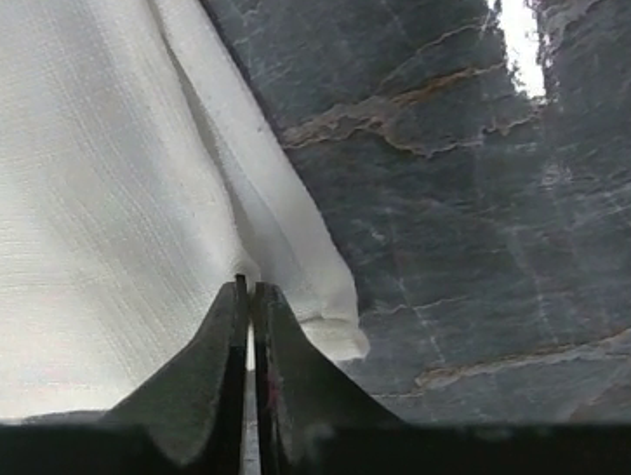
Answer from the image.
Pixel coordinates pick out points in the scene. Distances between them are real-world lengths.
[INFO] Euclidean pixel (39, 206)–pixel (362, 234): 7 cm
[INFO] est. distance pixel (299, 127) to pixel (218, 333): 4 cm
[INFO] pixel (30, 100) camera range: 13 cm
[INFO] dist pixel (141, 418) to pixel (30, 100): 8 cm
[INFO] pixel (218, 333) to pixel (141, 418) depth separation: 3 cm
